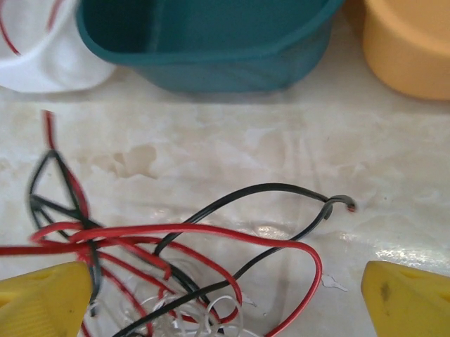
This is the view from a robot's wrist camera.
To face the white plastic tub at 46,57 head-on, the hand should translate 11.7 centimeters left and 6.2 centimeters up.
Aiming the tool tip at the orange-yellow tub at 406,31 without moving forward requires 7.4 centimeters right and 7.5 centimeters up.
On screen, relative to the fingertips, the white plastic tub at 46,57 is higher.
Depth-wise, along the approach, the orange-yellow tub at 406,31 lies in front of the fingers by 5.7 centimeters.
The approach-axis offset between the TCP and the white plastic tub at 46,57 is 12.5 centimeters.
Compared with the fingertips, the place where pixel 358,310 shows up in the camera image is lower.
